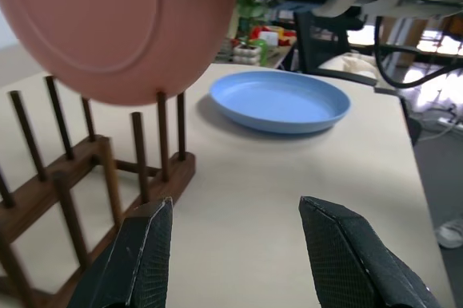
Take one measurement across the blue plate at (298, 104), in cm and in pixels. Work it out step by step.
Real span ≈ 19.0 cm
Edge pixels: (210, 93), (347, 111)
Span in the image = √((347 − 210)² + (111 − 93)²) = 138 px
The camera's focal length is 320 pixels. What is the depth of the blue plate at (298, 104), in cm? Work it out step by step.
Distance from the camera = focal length × real span ÷ span in the image = 320 × 19.0 ÷ 138 = 44.1 cm
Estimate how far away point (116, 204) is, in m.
0.201
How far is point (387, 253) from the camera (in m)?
0.068
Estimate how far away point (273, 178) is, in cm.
31.9
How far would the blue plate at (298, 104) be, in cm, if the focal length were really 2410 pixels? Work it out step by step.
Distance from the camera = focal length × real span ÷ span in the image = 2410 × 19.0 ÷ 138 = 331.8 cm
